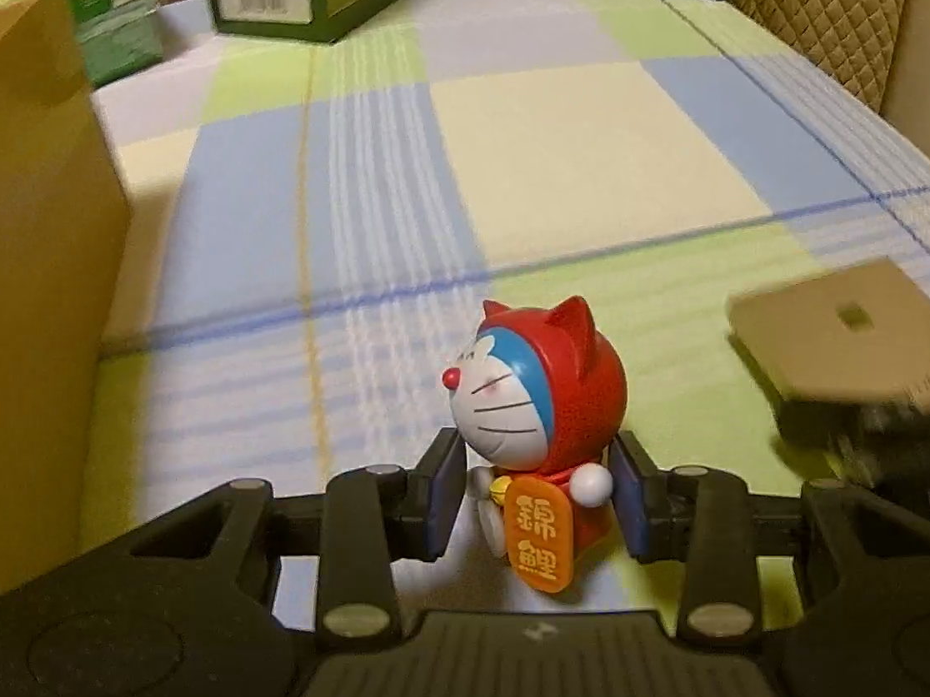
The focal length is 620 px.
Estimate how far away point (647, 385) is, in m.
0.223
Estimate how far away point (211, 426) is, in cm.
19.8
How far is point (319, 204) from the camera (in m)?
0.285
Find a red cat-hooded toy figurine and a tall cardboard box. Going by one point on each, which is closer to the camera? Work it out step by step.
Red cat-hooded toy figurine: pixel (539, 384), depth ~ 13.7 cm
Tall cardboard box: pixel (25, 188), depth ~ 15.9 cm
Depths: 13.7 < 15.9
Closer to the camera: red cat-hooded toy figurine
